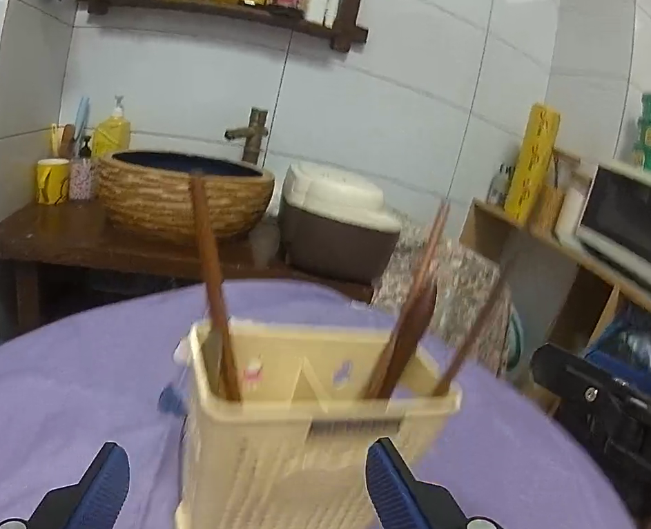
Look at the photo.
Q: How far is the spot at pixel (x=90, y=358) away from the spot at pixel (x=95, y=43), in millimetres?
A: 958 mm.
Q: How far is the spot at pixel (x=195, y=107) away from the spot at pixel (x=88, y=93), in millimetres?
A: 298 mm.
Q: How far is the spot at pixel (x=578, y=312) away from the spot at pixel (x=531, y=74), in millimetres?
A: 797 mm.
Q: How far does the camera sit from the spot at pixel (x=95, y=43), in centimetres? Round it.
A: 91 cm.
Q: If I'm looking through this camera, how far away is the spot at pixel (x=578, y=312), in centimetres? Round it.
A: 109 cm.
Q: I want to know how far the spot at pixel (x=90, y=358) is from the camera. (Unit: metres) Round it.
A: 0.38 m.
